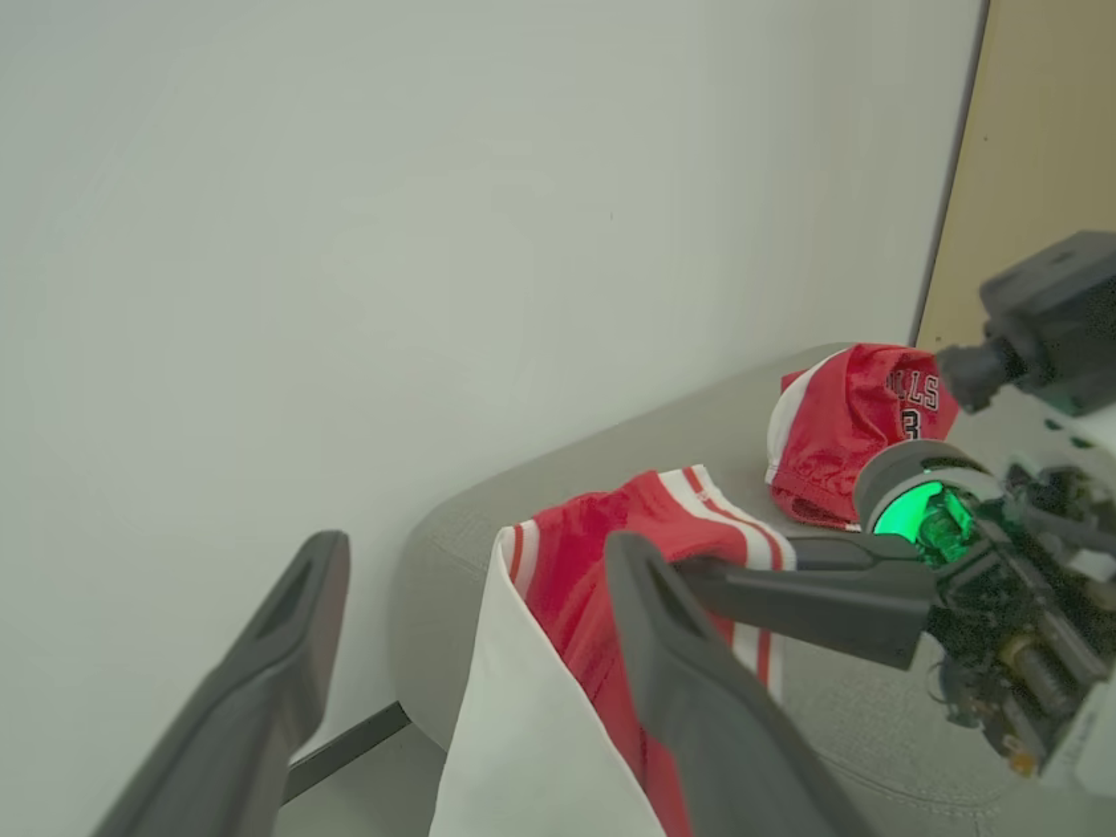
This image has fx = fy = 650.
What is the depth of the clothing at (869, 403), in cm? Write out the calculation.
Physical span ≈ 15.1 cm
Opposite edges: (776, 500), (920, 350)
Span in the image = √((920 - 776)² + (500 - 350)²) = 208 px
Distance from the camera = focal length × physical span / span in the image = 650 × 15.1 / 208 = 47.2 cm
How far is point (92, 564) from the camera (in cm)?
48.8
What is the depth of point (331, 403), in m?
0.581
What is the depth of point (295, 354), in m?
0.544
